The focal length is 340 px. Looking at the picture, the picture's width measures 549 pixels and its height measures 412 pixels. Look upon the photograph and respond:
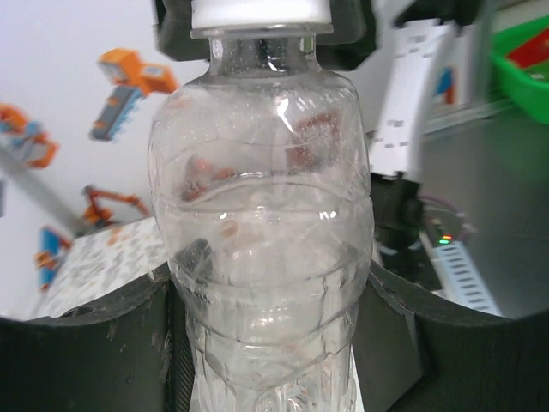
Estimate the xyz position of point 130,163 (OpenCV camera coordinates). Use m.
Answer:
(-0.336, -0.103, 0.800)

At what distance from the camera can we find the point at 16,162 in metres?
0.777

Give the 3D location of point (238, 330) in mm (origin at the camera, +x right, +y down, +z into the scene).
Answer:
(-8, 30, 81)

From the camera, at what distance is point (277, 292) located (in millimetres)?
76

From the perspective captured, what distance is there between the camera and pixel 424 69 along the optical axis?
401 millimetres

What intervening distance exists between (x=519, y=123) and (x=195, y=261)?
75.5 cm

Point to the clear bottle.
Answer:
(267, 241)

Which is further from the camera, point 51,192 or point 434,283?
point 51,192

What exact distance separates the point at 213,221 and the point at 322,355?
0.148ft

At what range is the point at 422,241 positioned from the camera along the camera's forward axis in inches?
20.84

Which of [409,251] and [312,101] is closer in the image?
[312,101]

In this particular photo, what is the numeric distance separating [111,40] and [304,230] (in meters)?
0.687

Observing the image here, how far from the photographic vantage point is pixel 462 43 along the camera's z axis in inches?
24.49

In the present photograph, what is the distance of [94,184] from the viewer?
0.841m

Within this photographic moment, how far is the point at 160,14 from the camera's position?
4.74 inches

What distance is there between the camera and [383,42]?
625mm

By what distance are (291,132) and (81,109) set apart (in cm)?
76.9

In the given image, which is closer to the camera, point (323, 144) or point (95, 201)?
point (323, 144)
